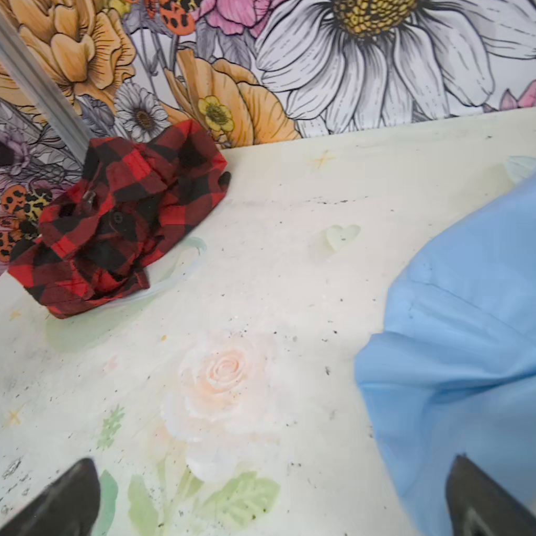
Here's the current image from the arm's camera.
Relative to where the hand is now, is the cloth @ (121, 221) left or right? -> Left, I think.
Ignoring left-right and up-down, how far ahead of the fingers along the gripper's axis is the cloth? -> Roughly 31.6 centimetres.
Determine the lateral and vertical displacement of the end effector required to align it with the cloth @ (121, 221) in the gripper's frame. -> Move 16.4 centimetres left and 4.1 centimetres down.
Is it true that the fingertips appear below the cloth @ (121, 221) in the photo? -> Yes.
